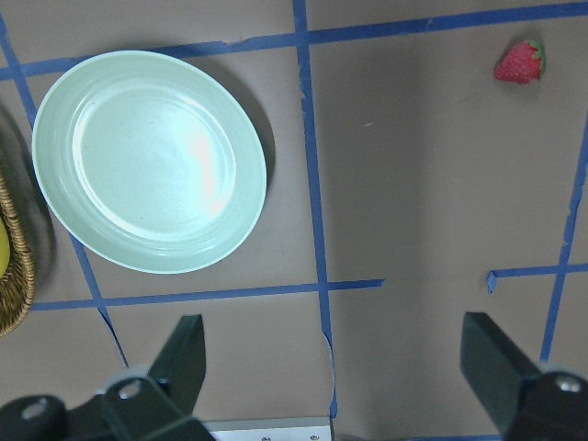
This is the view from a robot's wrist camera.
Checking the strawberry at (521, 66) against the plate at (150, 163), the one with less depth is the strawberry.
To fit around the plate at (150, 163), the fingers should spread 7.7 inches.
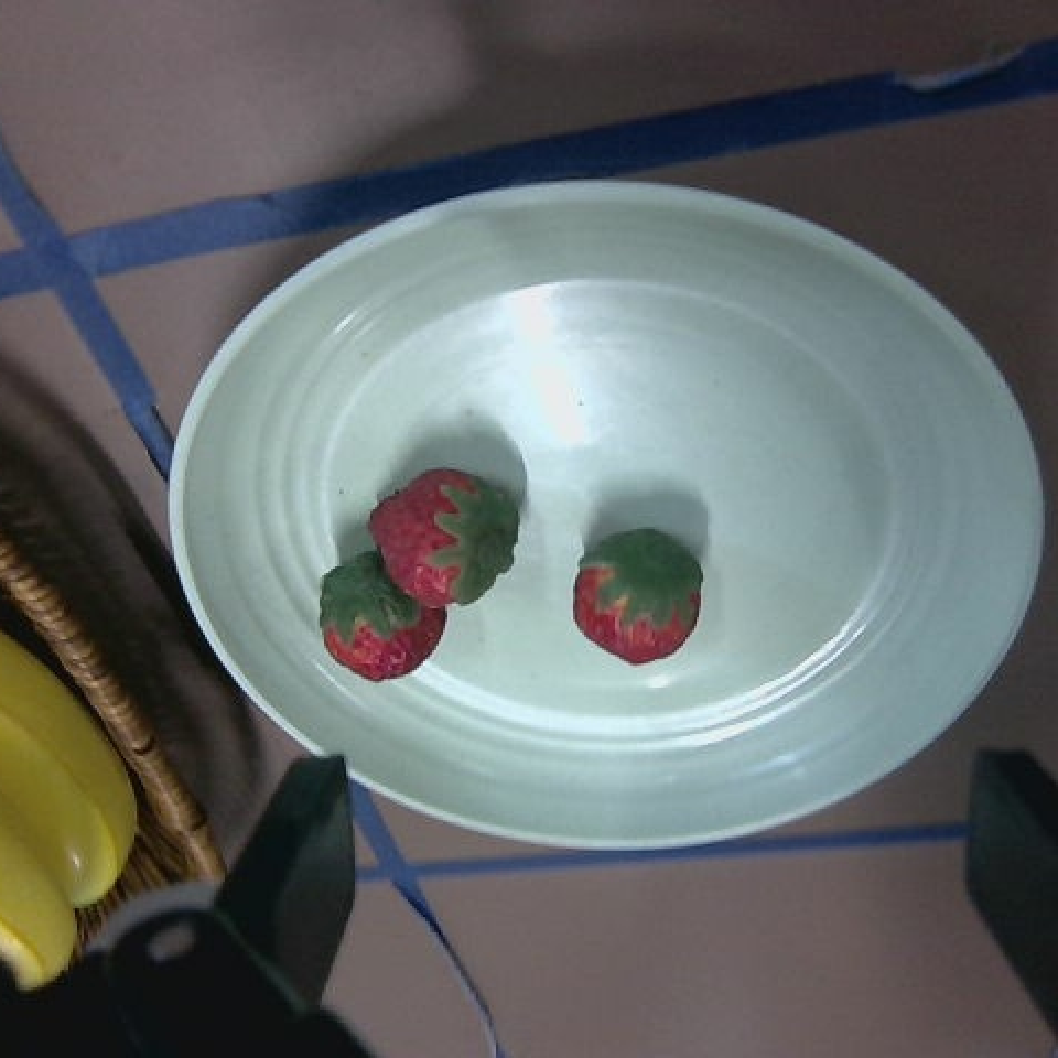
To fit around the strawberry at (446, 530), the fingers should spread 1.2 inches.
